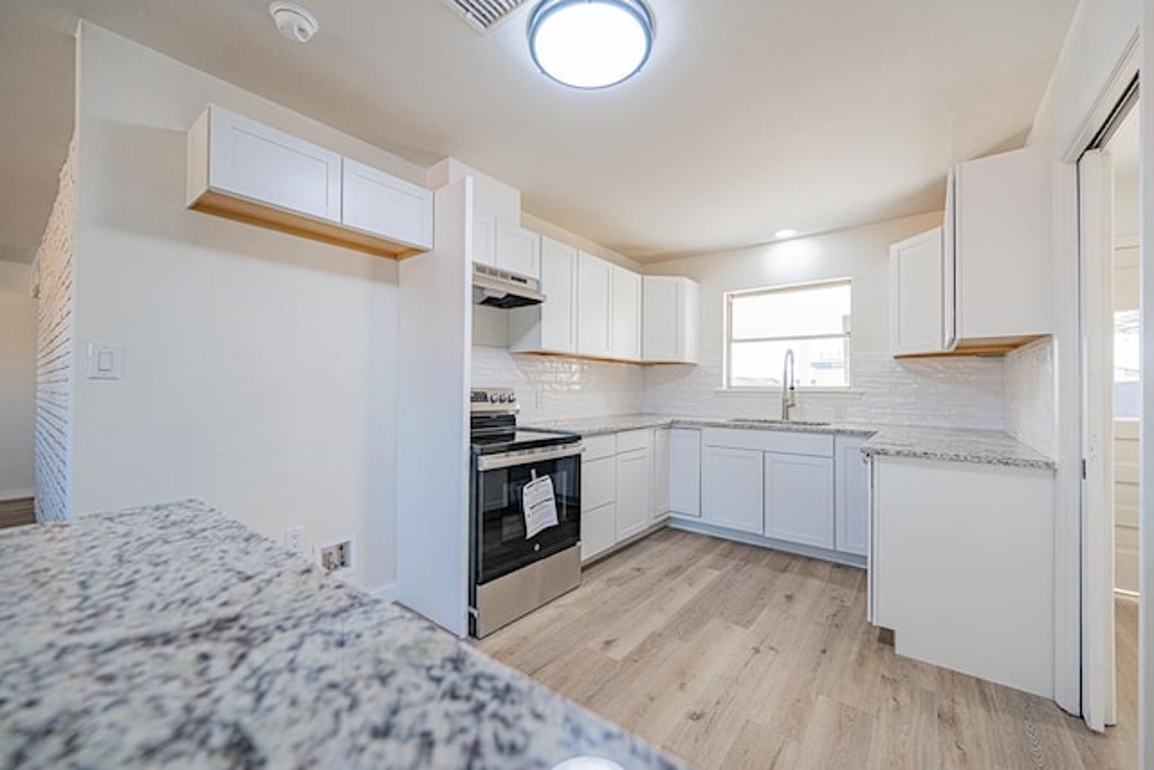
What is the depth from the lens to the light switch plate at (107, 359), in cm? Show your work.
Opposite edges: (104, 344), (105, 380)
Physical span parallel to the image plane ≈ 12.9 cm
Span in the image = √((105 − 104)² + (380 − 344)²) = 36 px
Focal length ≈ 490 px
Distance = focal length × physical span / span in the image = 490 × 12.9 / 36 = 175.6 cm
